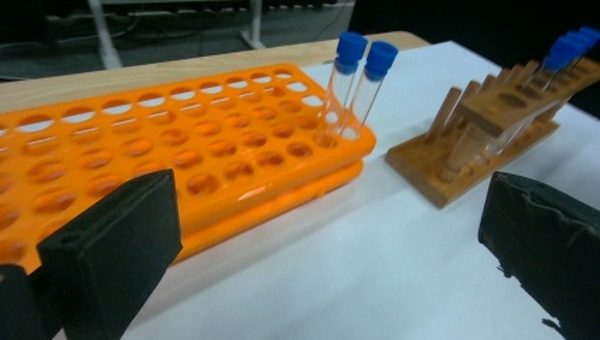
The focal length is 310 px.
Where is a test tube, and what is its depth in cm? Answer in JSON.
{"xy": [382, 53], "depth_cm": 17.5}
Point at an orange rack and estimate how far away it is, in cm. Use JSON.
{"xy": [221, 126], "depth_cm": 21.0}
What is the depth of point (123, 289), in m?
0.064
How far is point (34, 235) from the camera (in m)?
0.138
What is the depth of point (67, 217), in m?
0.147
